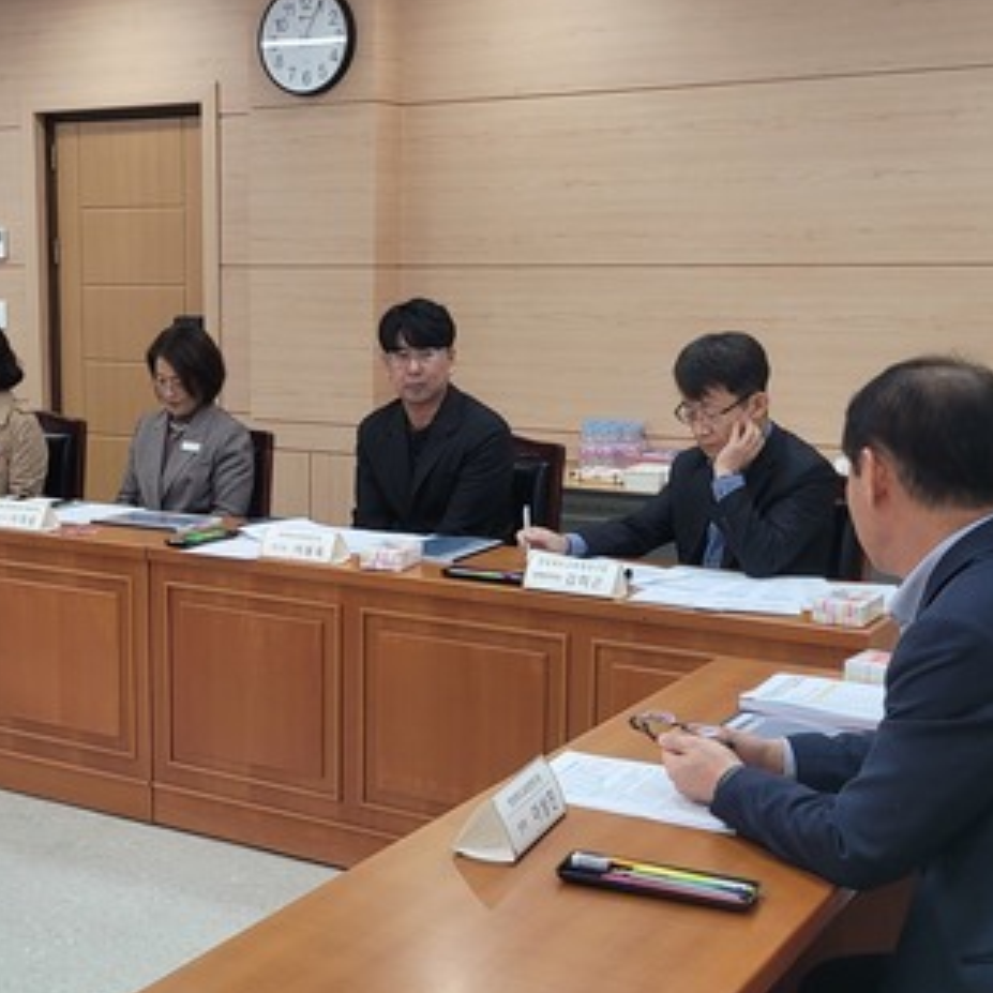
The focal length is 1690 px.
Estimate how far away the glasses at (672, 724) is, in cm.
230.5
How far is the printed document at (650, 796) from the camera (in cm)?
228.8
